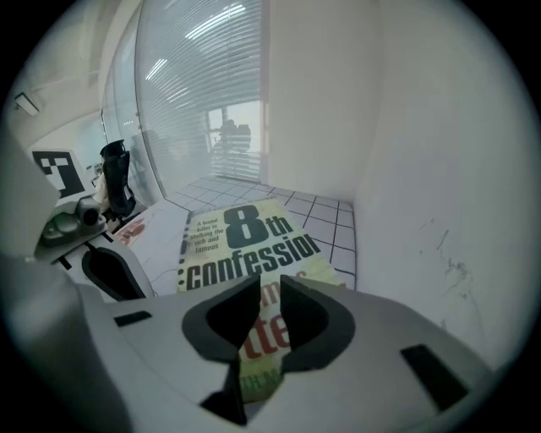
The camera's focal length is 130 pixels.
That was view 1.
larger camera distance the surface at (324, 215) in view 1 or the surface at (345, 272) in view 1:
the surface at (324, 215) in view 1
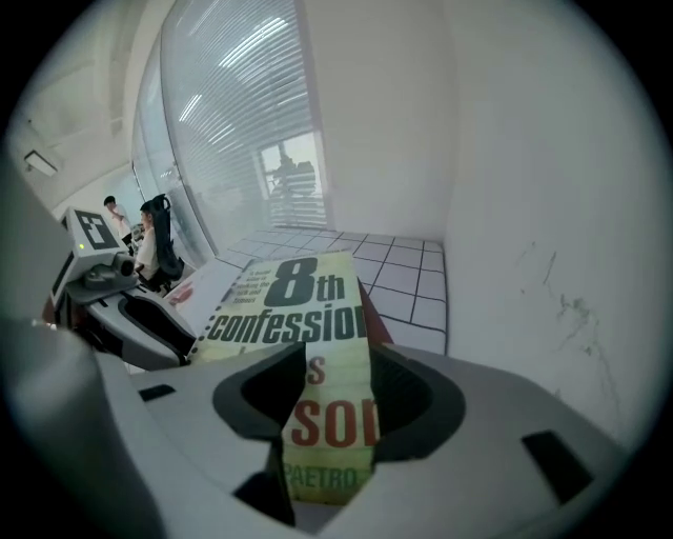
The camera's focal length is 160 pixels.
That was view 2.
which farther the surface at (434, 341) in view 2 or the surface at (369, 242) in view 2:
the surface at (369, 242) in view 2
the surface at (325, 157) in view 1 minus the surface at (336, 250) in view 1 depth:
3.3 inches
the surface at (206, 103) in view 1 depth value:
13.9 inches
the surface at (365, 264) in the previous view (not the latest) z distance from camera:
6.5 inches
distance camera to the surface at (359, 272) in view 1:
6.9 inches
